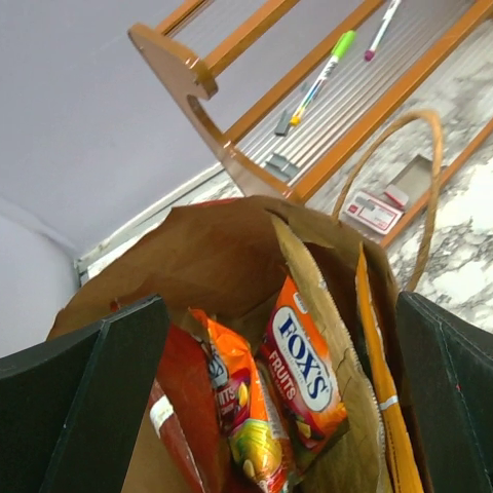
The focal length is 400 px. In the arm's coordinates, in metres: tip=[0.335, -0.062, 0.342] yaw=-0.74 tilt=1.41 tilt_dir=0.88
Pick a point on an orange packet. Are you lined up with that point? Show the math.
Orange packet: at (252, 425)
Spot straight below the gripper: (339, 367)
Gap right in the picture ≈ -0.078 m
Gap up in the picture ≈ -0.021 m
Picture right, in the arm's axes = (cos(yaw), sin(yaw)) = (cos(-0.74), sin(-0.74)) = (0.738, -0.674)
Picture up, in the arm's axes = (-sin(yaw), cos(yaw)) = (0.674, 0.738)
Move = gap right · picture right + gap up · picture up = -0.078 · (0.738, -0.674) + (-0.021) · (0.674, 0.738) = (-0.072, 0.037) m
Target = tip + move = (0.335, -0.062) + (-0.072, 0.037) = (0.263, -0.025) m
Length of the move = √((-0.072)² + 0.037²) = 0.081 m
Lined up (within 0.02 m)? 0.081 ≥ 0.02, so no
